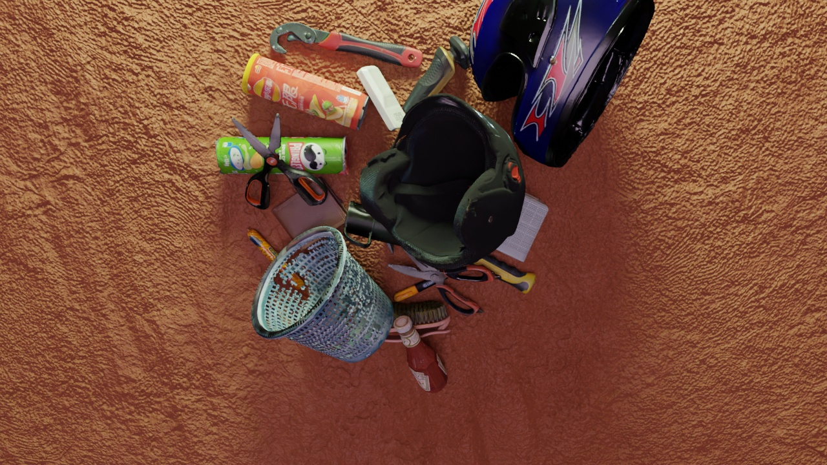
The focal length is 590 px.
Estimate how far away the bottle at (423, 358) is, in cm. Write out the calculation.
Opposite edges: (398, 317), (440, 390)
Actual span parallel to the image plane ≈ 16.7 cm
Span in pixels = sqrt((440 - 398)^2 + (390 - 317)^2) = 84 px
Depth = focal length * actual span / span in pixels = 590 * 16.7 / 84 = 117.3 cm
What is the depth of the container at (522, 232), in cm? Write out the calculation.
Opposite edges: (537, 198), (510, 257)
Actual span parallel to the image plane ≈ 12.0 cm
Span in pixels = sqrt((537 - 510)^2 + (257 - 198)^2) = 65 px
Depth = focal length * actual span / span in pixels = 590 * 12.0 / 65 = 108.9 cm
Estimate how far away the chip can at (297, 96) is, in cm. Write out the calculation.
Opposite edges: (243, 71), (365, 113)
Actual span parallel to the image plane ≈ 22.8 cm
Span in pixels = sqrt((365 - 243)^2 + (113 - 71)^2) = 129 px
Depth = focal length * actual span / span in pixels = 590 * 22.8 / 129 = 104.3 cm
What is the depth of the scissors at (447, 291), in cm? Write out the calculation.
Opposite edges: (388, 265), (495, 278)
Actual span parallel to the image plane ≈ 20.9 cm
Span in pixels = sqrt((495 - 388)^2 + (278 - 265)^2) = 108 px
Depth = focal length * actual span / span in pixels = 590 * 20.9 / 108 = 114.2 cm
